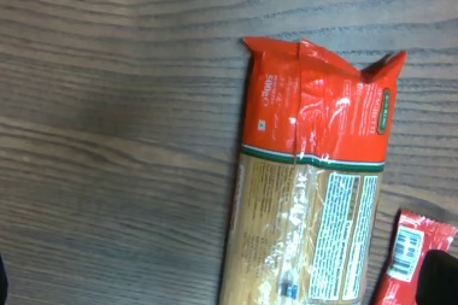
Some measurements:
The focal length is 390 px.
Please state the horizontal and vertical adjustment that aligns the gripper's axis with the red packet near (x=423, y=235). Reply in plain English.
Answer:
It's 13.9 centimeters right and 9.5 centimeters down in the gripper's frame.
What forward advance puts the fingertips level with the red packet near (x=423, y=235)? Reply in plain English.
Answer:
12.4 centimeters more.
